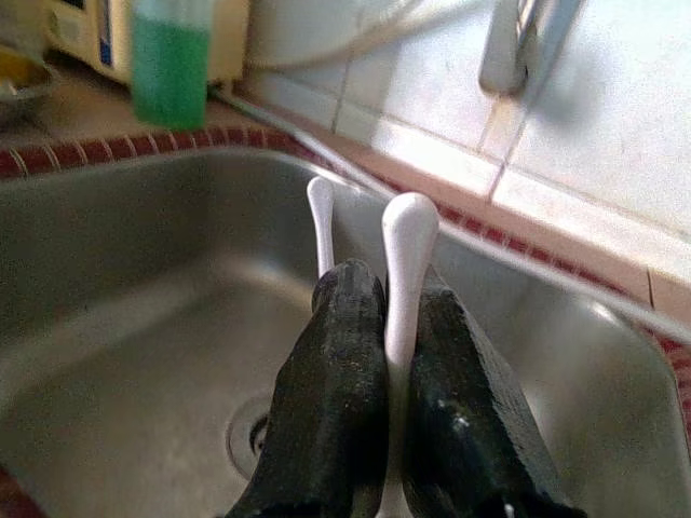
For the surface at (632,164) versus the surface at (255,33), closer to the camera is the surface at (632,164).
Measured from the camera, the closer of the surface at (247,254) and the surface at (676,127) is the surface at (676,127).
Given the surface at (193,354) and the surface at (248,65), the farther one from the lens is the surface at (248,65).
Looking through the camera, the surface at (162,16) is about 33.1 centimetres away.
